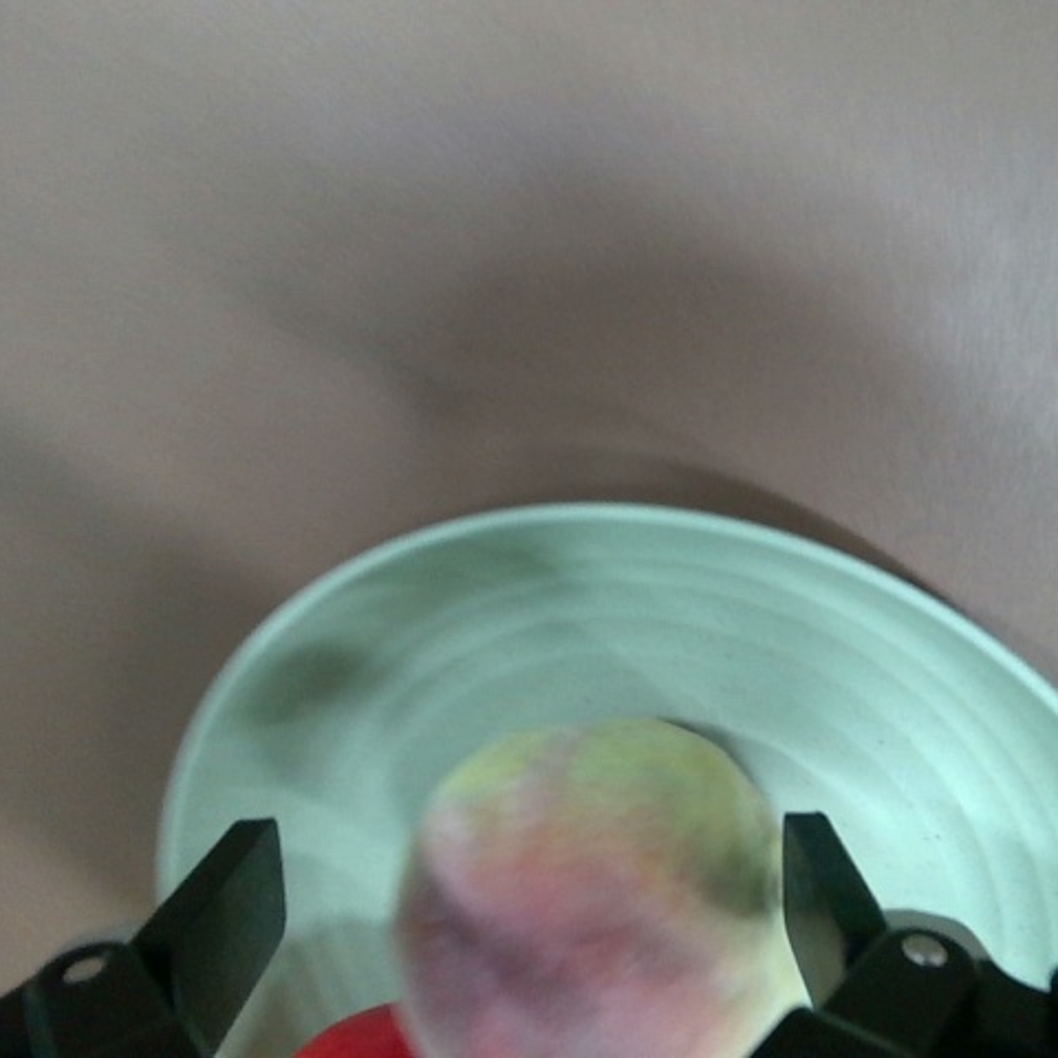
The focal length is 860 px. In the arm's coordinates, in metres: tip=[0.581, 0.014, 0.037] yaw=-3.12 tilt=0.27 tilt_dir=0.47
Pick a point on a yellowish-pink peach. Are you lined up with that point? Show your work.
Yellowish-pink peach: at (600, 882)
Going straight down, the gripper lands at: (535, 842)
Error right in the picture ~ 0.014 m
Error up in the picture ~ -0.001 m
Picture right, in the arm's axes = (cos(yaw), sin(yaw)) = (cos(-3.12), sin(-3.12)) = (-1.000, -0.022)
Picture up, in the arm's axes = (-sin(yaw), cos(yaw)) = (0.022, -1.000)
Move = error right * picture right + error up * picture up = 0.014 * (-1.000, -0.022) + (-0.001) * (0.022, -1.000) = (-0.014, 0.001) m
Target = tip + move = (0.581, 0.014) + (-0.014, 0.001) = (0.567, 0.015) m
Length of the move = sqrt((-0.014)**2 + 0.001**2) = 0.014 m
Lined up (within 0.02 m)? 0.014 < 0.02, so yes
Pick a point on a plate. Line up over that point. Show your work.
Plate: at (871, 660)
Going straight down, the gripper lands at: (535, 842)
Error right in the picture ~ 0.062 m
Error up in the picture ~ 0.030 m
Picture right, in the arm's axes = (cos(yaw), sin(yaw)) = (cos(-3.12), sin(-3.12)) = (-1.000, -0.022)
Picture up, in the arm's axes = (-sin(yaw), cos(yaw)) = (0.022, -1.000)
Move = error right * picture right + error up * picture up = 0.062 * (-1.000, -0.022) + 0.030 * (0.022, -1.000) = (-0.061, -0.031) m
Target = tip + move = (0.581, 0.014) + (-0.061, -0.031) = (0.520, -0.017) m
Length of the move = sqrt((-0.061)**2 + (-0.031)**2) = 0.068 m
Lined up already (within 0.02 m)? 0.068 >= 0.02, so no
